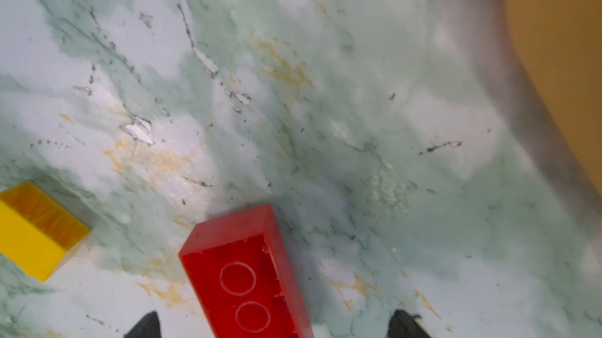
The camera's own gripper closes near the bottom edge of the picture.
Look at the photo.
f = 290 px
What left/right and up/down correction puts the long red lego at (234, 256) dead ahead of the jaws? 1.2 centimeters left, 1.5 centimeters up
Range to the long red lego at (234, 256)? Around 10.1 centimeters
